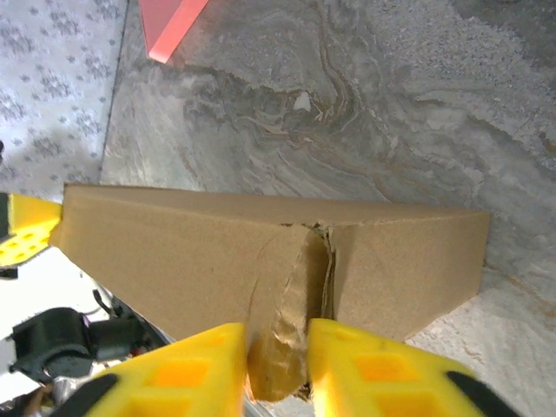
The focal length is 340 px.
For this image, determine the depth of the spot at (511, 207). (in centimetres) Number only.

19.6

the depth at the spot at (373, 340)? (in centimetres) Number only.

7.7

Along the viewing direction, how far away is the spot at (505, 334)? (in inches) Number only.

7.6

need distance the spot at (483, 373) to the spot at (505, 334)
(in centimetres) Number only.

2.8

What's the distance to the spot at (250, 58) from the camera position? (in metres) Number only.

0.376

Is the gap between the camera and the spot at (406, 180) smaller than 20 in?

yes

